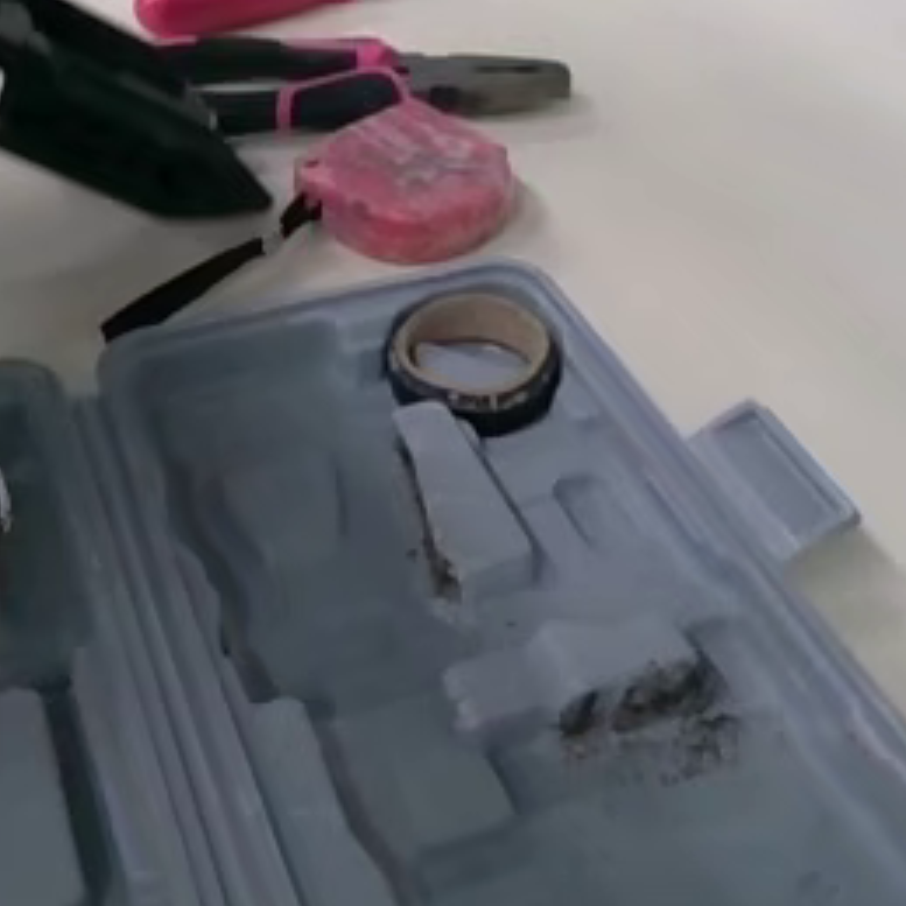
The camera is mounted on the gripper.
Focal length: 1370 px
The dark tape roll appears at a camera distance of 0.324 metres.
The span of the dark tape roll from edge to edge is 0.044 metres.
